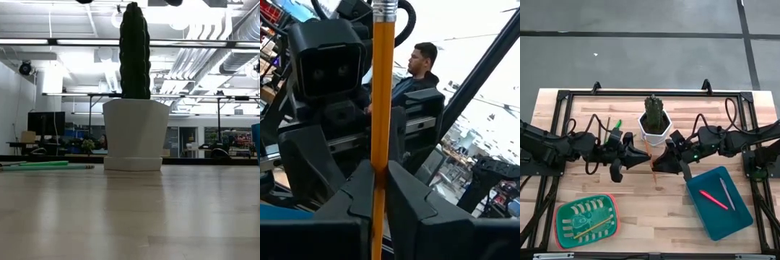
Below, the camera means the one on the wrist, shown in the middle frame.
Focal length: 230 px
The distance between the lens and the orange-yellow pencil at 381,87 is 0.09 metres.
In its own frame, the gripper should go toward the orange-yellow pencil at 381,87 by 0.00 metres to the left and 0.04 metres up.
